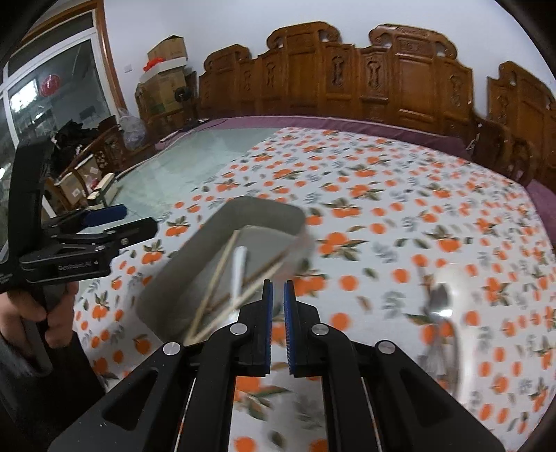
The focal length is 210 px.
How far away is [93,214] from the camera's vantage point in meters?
0.18

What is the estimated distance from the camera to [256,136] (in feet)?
2.13

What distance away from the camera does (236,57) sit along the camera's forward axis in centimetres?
122.2

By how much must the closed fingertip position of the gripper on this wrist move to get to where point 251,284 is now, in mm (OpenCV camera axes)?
(-31, 23, 119)

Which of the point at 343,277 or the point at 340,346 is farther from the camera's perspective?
the point at 343,277

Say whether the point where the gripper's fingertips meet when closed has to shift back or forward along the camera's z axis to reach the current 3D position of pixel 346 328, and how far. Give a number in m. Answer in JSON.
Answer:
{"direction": "forward", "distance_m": 0.064}

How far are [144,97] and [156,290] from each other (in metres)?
2.02

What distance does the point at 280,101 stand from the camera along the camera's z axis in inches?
49.21

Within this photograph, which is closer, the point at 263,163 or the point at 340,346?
the point at 340,346

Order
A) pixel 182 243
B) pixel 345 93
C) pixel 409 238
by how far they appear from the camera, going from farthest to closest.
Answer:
pixel 345 93 > pixel 182 243 > pixel 409 238

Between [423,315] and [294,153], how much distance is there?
1.470 ft

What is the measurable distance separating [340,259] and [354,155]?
316 mm

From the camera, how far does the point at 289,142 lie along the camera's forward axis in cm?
56.9

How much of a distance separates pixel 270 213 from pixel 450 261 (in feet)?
0.86

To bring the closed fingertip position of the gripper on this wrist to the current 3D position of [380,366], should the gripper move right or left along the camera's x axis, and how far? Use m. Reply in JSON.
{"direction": "right", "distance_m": 0.034}

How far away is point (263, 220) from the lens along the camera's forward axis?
306 mm

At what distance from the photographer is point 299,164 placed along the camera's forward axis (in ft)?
1.50

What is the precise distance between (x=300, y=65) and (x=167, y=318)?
1472 mm

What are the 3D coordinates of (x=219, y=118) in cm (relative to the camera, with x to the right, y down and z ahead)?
(-49.7, -100.2, 160.8)

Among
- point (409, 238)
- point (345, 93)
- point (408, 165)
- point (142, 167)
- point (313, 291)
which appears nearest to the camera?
point (313, 291)

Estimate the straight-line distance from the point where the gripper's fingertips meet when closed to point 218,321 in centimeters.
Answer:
11.9

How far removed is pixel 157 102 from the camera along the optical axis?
56.23 inches

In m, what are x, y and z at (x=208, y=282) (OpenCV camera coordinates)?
(-0.088, 0.061, 0.260)

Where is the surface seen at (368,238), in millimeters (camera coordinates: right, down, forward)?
(124, 5, 273)

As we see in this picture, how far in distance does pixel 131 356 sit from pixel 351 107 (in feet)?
4.49

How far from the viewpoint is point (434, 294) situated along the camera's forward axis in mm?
173

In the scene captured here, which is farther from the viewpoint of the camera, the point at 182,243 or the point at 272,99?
the point at 272,99
